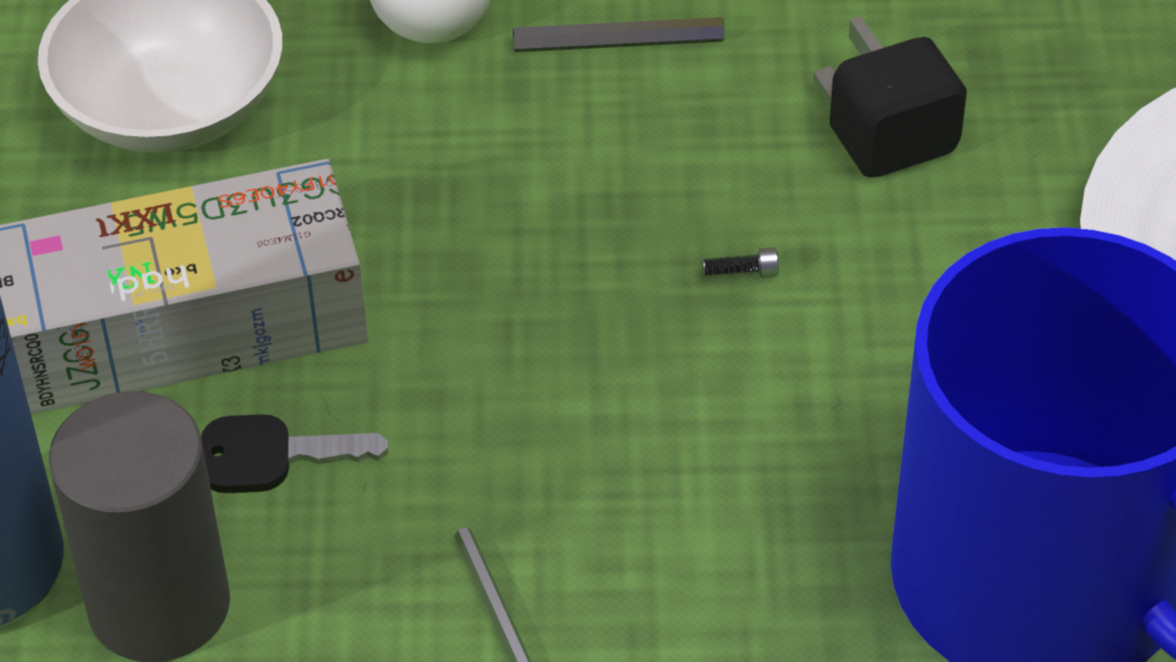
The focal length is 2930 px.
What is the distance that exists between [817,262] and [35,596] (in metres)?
0.27

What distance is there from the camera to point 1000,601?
0.79 meters

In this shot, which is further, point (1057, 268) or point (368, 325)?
point (368, 325)

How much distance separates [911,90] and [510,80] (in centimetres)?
13.8

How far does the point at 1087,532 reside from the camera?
0.76 metres

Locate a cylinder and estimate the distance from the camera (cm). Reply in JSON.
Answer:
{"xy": [141, 525], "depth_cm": 78.0}

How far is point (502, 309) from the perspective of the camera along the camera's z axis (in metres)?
0.91

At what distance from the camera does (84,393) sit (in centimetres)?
88.7

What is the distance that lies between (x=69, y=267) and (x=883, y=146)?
0.848 feet

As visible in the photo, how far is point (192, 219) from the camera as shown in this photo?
888mm

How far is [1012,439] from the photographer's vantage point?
0.86 m

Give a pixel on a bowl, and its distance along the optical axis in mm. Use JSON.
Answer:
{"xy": [160, 68], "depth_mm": 977}

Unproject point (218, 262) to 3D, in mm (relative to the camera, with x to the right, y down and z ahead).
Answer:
(-111, -20, 876)

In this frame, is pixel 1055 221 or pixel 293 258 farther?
pixel 1055 221

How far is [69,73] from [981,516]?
0.36 meters

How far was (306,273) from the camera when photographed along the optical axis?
0.87 meters

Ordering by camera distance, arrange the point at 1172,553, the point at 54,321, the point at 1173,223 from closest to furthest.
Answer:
1. the point at 1172,553
2. the point at 54,321
3. the point at 1173,223

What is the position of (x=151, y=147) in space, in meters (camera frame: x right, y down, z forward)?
(-0.139, -0.058, 0.934)

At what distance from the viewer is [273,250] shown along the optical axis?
34.61 inches
